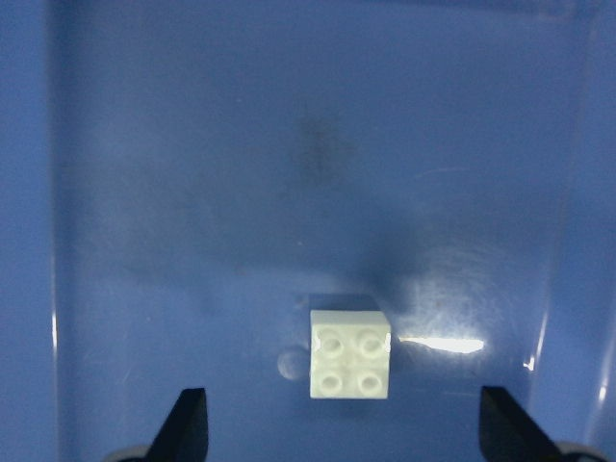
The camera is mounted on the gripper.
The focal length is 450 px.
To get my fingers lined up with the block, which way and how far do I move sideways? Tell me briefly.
About 0.5 centimetres to the right, I think.
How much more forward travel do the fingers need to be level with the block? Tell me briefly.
2.7 centimetres forward.
